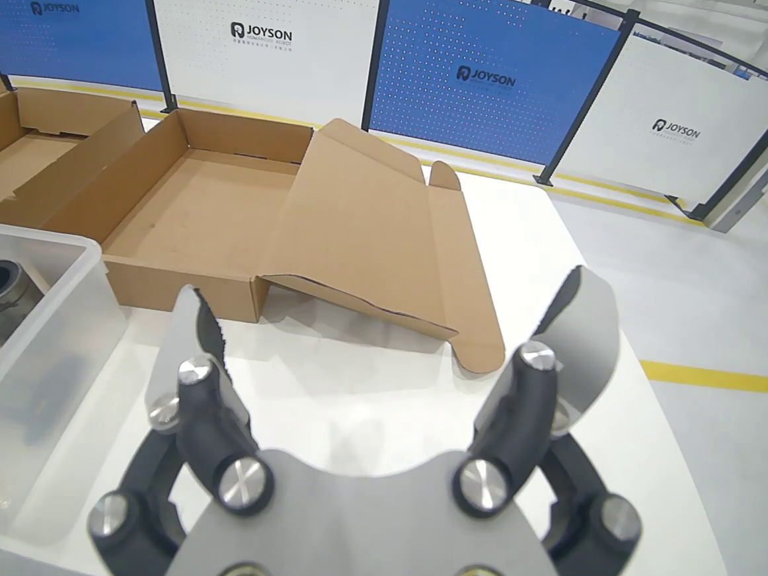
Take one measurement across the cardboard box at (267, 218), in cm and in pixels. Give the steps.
Actual size ≈ 47.7 cm
Edges: (85, 184), (480, 259)
Apparent size = √((480 - 85)² + (259 - 184)²) = 402 px
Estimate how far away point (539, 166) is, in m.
2.444
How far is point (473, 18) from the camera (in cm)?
181.4
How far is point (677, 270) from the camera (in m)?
1.848
